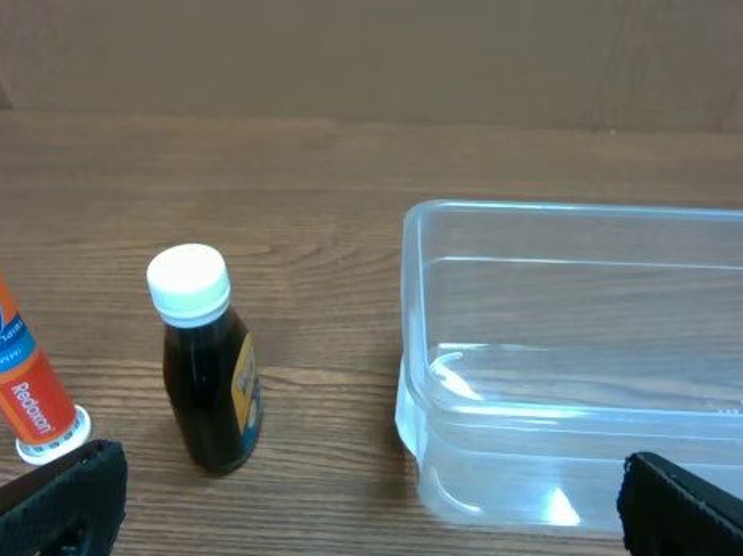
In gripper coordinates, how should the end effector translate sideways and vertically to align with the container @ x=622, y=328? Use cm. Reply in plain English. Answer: The gripper should go 15.0 cm to the right and 8.6 cm down.
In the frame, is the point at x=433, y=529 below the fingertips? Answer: Yes.
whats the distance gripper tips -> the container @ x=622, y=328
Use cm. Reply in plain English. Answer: Around 26.2 cm, I'd say.
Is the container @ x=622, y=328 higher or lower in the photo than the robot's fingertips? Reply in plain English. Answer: In the photo, the container @ x=622, y=328 appears higher than the robot's fingertips.
